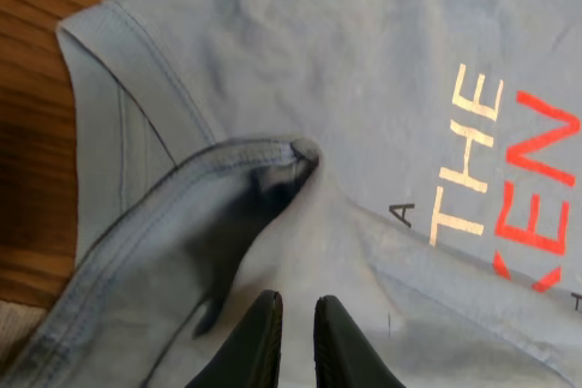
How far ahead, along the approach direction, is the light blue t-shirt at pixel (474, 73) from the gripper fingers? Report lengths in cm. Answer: 13.9 centimeters
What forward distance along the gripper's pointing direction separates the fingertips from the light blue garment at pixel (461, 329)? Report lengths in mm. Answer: 71 millimeters
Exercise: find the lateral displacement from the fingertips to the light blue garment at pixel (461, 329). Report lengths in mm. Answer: 82 millimeters to the right
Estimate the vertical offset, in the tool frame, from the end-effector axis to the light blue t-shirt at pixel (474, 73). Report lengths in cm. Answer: 2.8 centimeters up
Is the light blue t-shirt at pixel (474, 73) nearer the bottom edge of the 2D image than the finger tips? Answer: No
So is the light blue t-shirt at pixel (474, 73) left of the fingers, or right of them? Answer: Right
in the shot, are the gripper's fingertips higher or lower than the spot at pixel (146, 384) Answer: Higher
